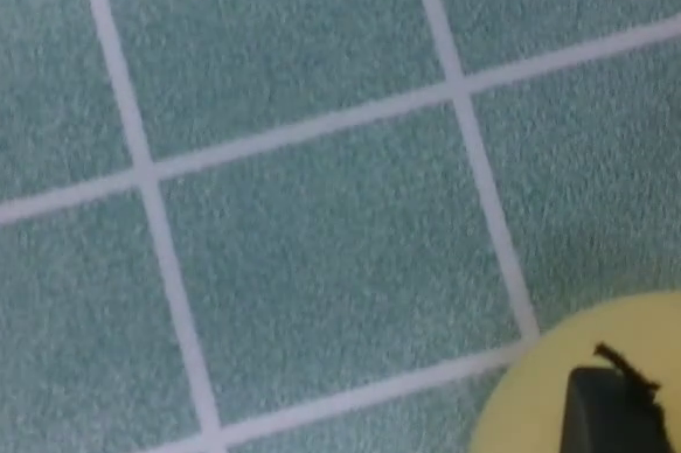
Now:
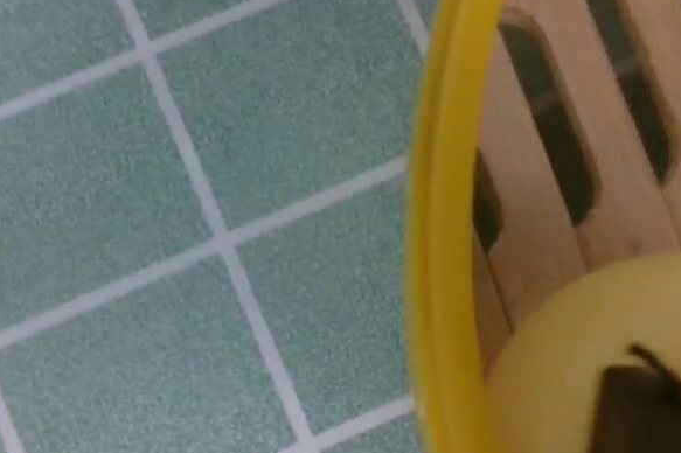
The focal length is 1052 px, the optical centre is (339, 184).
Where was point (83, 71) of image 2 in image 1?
out of view
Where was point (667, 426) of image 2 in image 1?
on the gripper
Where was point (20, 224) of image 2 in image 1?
out of view
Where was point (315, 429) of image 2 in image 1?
out of view
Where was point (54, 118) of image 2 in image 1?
out of view
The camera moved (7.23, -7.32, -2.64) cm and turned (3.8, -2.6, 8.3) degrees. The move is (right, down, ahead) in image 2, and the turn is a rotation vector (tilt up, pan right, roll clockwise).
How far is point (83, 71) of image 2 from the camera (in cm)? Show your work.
In image 1: out of view, so can't triangulate
Depth by eye ≈ 20.0 cm
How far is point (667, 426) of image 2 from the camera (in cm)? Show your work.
In image 1: it moves with the camera, so can't triangulate
Depth by eye ≈ 10.0 cm
